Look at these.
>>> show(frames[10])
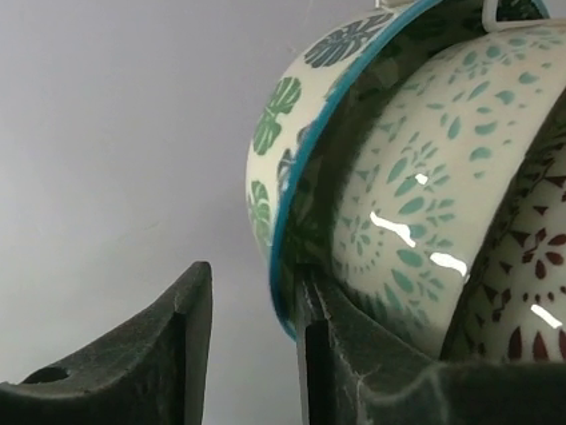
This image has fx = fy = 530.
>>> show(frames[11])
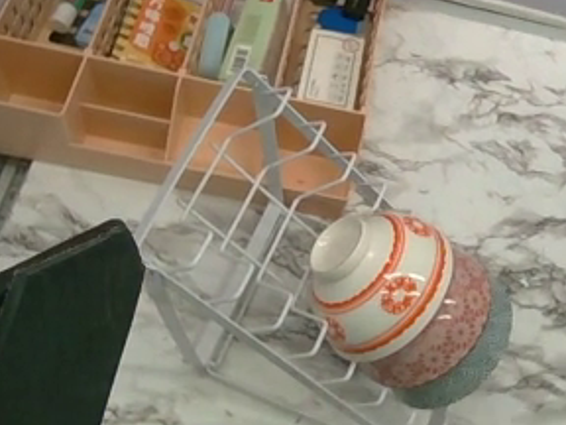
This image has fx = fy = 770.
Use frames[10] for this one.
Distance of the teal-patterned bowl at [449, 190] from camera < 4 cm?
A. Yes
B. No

B

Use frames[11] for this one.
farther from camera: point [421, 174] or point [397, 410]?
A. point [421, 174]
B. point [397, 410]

A

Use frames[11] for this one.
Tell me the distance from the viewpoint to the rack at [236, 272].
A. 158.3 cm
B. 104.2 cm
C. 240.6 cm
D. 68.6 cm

D

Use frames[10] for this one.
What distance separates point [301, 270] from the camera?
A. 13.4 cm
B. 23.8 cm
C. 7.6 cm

A

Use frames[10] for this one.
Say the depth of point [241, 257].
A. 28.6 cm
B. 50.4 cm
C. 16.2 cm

B

